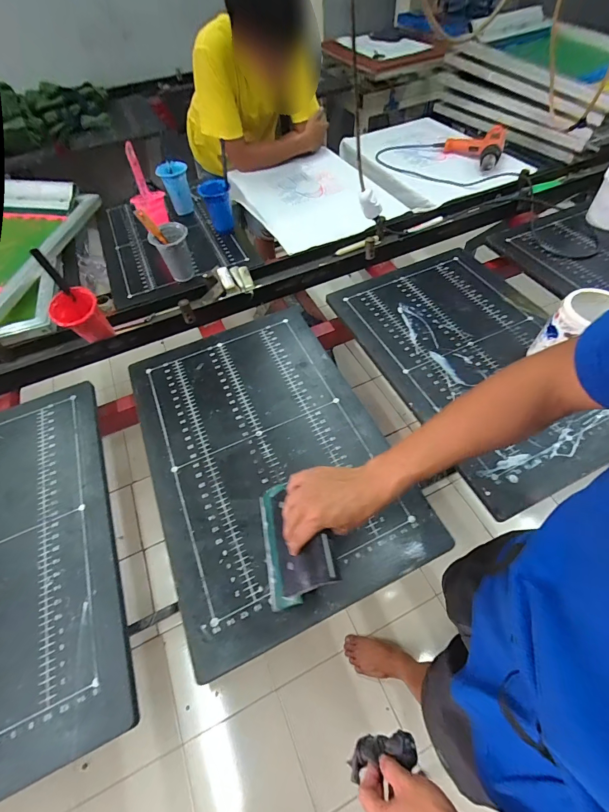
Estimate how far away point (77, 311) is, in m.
0.68
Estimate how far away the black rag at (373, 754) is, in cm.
45.3
